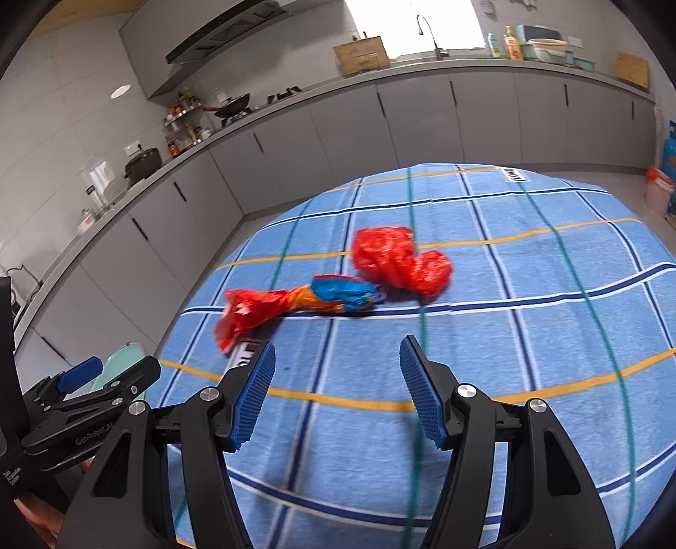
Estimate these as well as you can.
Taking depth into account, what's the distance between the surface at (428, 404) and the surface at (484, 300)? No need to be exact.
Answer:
The distance is about 14 centimeters.
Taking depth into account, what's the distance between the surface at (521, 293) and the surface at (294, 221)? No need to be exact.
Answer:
The distance is about 30 centimeters.
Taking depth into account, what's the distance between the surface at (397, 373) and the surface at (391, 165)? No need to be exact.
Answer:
The distance is about 158 centimeters.
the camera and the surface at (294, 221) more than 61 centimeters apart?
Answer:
no
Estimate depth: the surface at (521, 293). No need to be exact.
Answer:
I'd estimate 17 centimeters.
